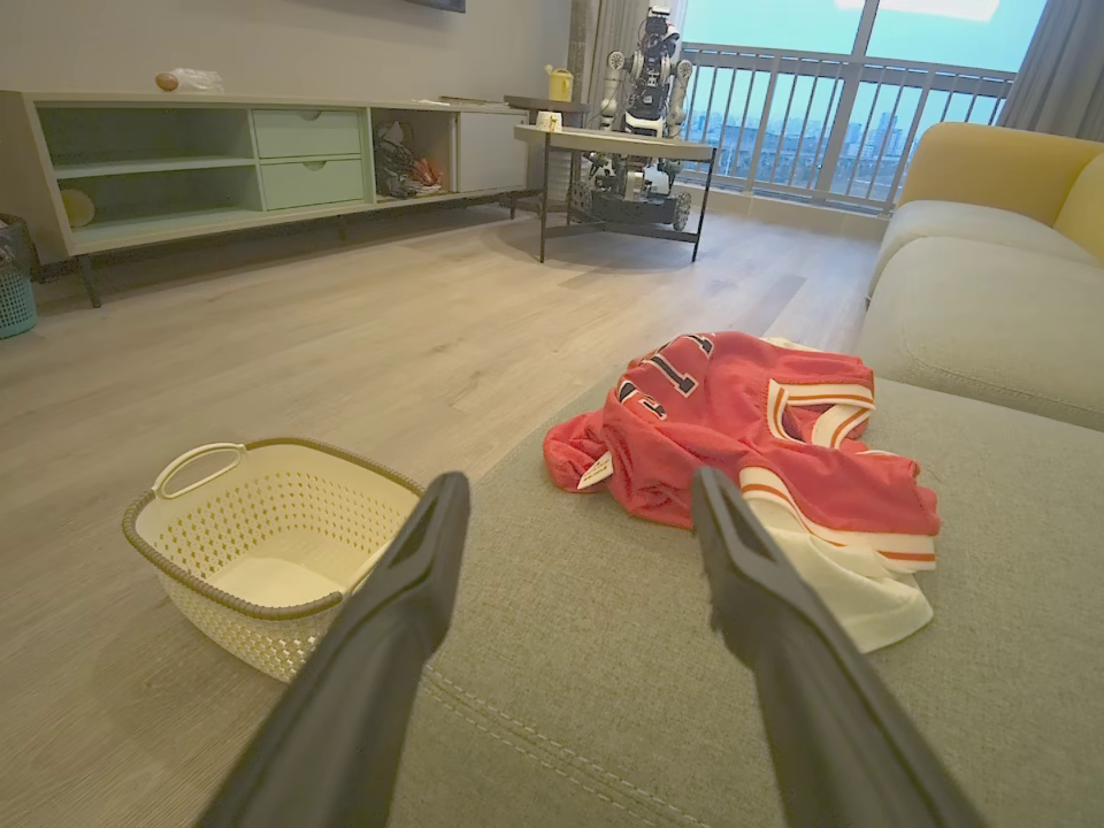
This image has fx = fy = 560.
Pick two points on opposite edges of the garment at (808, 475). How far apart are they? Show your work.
Real span ≈ 18.8 cm
Opposite edges: (622, 376), (932, 542)
Apparent span = sqrt((932 - 622)^2 + (542 - 376)^2) = 352 px
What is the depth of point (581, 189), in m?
2.962
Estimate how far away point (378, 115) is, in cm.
235.8
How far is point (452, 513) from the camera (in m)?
0.093
